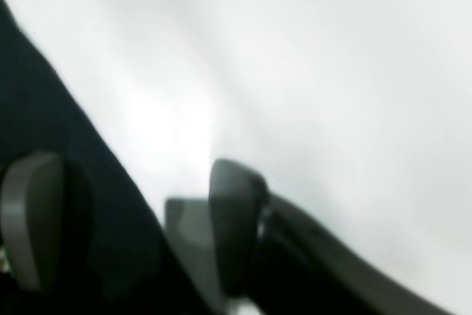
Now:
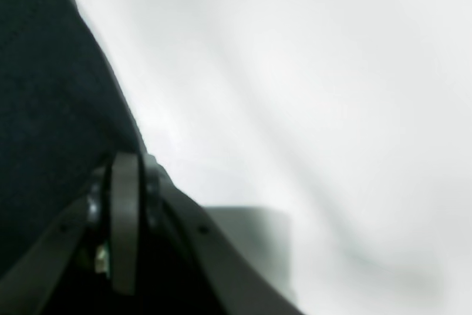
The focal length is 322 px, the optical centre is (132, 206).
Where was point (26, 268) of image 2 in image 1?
on the gripper
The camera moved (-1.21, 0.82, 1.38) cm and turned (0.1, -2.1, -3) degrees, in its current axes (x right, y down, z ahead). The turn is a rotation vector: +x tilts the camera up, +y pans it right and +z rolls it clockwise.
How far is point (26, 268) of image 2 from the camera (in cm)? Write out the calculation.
Match in image 1: it moves with the camera, so can't triangulate
Depth: about 7.3 cm
